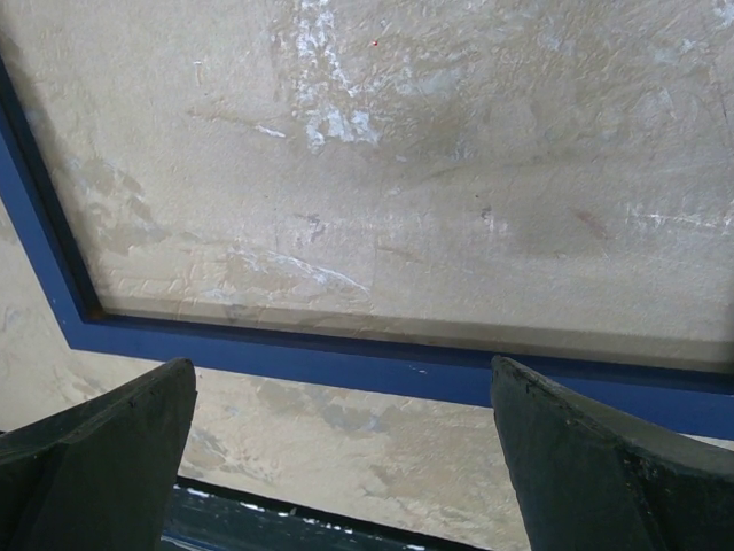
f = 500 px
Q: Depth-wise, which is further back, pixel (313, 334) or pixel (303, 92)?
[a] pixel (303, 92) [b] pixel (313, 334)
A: b
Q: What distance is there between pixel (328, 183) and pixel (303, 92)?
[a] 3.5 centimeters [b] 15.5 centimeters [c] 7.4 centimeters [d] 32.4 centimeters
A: a
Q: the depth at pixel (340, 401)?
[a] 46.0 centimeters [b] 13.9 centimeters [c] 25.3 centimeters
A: c
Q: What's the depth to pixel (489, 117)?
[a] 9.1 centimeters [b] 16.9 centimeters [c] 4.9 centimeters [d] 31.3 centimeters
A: b
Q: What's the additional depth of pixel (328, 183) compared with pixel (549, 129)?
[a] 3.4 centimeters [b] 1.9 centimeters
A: a
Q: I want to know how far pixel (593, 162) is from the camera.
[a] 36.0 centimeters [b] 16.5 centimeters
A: b
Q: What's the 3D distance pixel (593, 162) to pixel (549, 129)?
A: 1.8 centimeters
